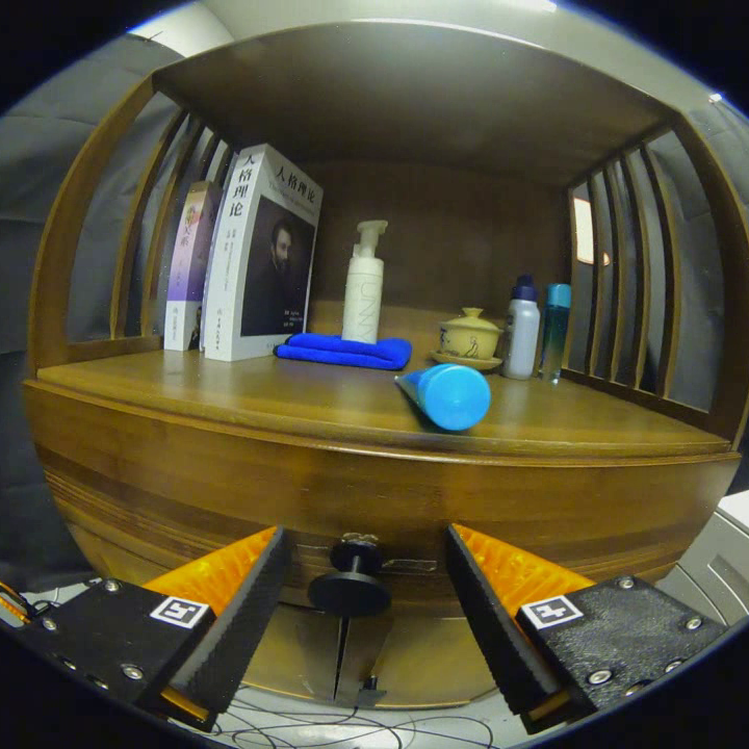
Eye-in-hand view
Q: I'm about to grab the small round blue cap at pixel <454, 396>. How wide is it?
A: I'd say 3.2 centimetres.
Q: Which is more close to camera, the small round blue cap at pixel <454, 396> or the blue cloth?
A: The small round blue cap is in front.
